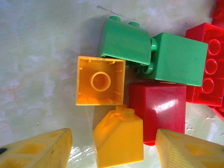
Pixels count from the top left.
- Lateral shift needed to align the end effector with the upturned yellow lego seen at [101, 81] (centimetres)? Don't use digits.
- Left one centimetre.
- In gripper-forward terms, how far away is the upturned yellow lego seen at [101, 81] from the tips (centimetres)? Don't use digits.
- Two centimetres.
